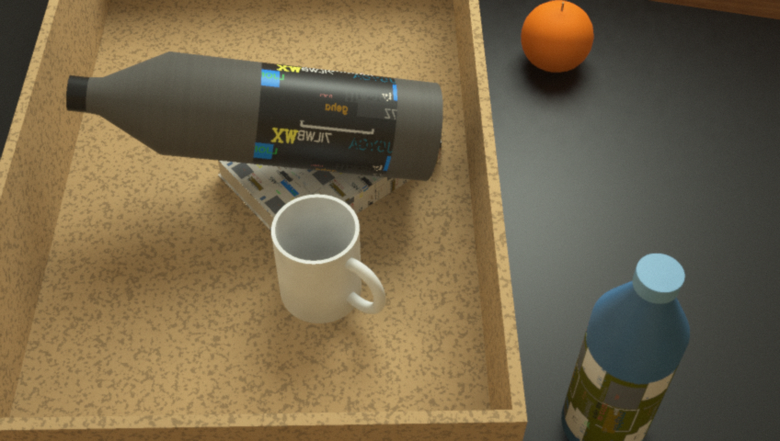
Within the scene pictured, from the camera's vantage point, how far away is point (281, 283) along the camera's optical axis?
81.2 cm

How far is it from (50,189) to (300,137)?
0.244m

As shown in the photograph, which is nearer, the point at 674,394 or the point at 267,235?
the point at 674,394

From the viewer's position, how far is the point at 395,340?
0.820 m

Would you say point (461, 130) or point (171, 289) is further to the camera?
point (461, 130)

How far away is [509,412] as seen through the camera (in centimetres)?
65.0

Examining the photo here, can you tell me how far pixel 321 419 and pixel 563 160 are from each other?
1.367 feet

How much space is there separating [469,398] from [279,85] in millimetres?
300

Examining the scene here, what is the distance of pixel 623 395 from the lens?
0.676m

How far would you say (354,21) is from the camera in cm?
107.0

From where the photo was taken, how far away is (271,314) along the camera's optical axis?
0.835 m

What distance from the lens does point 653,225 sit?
90.0 cm

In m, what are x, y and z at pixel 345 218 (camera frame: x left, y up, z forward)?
(0.037, 0.002, 0.810)

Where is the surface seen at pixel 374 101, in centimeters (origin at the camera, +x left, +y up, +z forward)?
(1.3, 10.0, 82.2)

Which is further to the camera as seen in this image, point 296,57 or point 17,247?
point 296,57

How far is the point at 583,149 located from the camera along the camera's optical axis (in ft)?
3.145

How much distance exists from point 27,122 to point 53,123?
0.225ft

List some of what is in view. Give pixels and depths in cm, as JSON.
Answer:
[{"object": "mug", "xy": [326, 279], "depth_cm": 78.1}]
